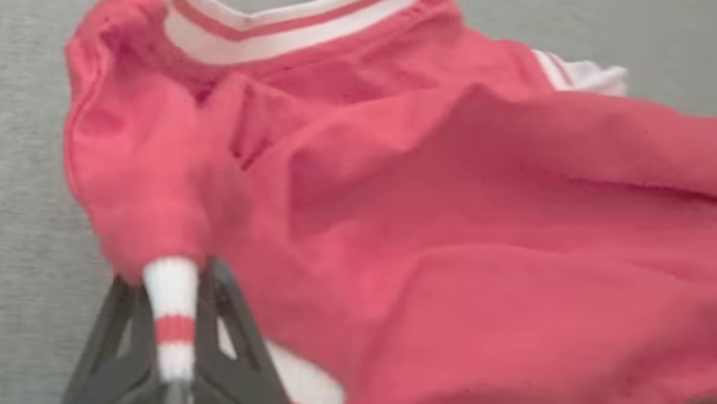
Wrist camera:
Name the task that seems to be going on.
Handling a piece of clothing, possibly to fold it
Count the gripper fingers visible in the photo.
Two fingers
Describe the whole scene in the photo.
A rumpled red garment with white-and-red striped trim lies on a plain grey surface. At the lower left, a dark two-fingered gripper is positioned around a striped edge of the fabric. The image is somewhat blurry, especially near the gripper.
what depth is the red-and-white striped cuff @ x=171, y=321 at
82 mm.
